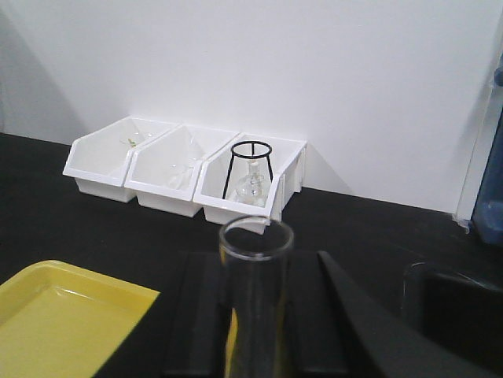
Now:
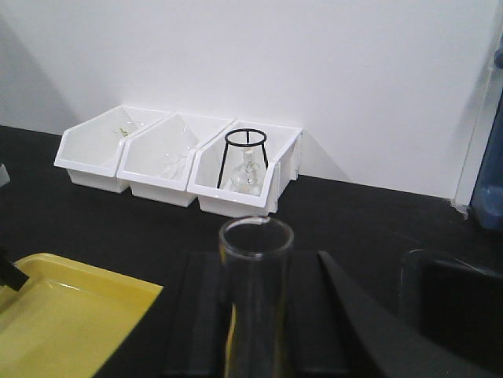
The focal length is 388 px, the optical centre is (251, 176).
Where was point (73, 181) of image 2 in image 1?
[81, 190]
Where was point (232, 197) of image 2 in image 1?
[237, 207]
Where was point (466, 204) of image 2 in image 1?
[468, 218]
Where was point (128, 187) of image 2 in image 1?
[135, 196]
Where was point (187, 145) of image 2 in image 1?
[193, 156]
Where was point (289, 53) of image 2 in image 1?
[294, 68]
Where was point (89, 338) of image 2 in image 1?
[95, 344]
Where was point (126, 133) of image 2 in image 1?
[134, 144]
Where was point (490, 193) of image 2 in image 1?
[491, 208]
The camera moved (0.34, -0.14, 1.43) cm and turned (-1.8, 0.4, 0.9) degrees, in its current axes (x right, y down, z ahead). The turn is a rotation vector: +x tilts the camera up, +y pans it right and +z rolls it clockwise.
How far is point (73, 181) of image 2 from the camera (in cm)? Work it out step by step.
In image 1: (81, 190)
Lens distortion: small
Corrected for the turn = (81, 190) rotated by (1.8, -0.4, -0.9) degrees = (78, 181)
Disparity in x = 78 - 73 = 5 px, too small to triangulate
Depth by eye: about 85.8 cm
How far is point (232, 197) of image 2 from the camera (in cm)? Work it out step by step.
In image 1: (237, 207)
Lens distortion: small
Corrected for the turn = (237, 207) rotated by (1.8, -0.4, -0.9) degrees = (235, 195)
Disparity in x = 235 - 232 = 3 px, too small to triangulate
Depth by eye: about 68.3 cm
